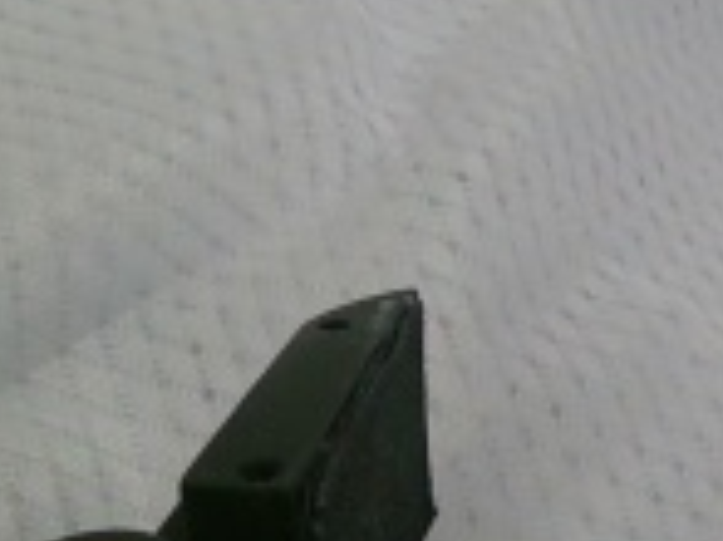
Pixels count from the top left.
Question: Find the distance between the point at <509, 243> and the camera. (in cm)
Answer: 18.3 centimetres.

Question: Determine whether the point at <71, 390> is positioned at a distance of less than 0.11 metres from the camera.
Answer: No.

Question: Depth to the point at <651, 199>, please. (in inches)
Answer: 7.6 inches.

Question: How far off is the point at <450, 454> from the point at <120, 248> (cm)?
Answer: 5.7 centimetres.

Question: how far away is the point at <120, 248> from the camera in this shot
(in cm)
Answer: 16.9 centimetres.

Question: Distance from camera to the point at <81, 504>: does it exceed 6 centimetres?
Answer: Yes.

